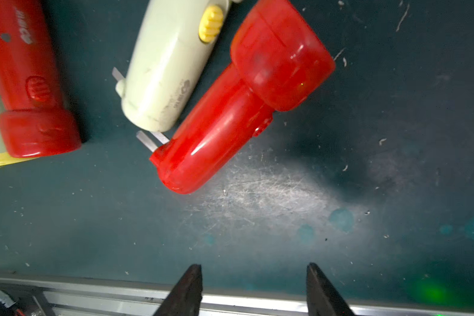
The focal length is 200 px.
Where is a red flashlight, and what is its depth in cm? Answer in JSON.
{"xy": [235, 109], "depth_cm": 10.9}
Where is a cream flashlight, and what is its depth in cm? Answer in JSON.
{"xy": [167, 62], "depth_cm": 11.2}
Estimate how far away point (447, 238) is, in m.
0.127
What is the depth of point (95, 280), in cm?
26.6
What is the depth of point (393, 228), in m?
0.135
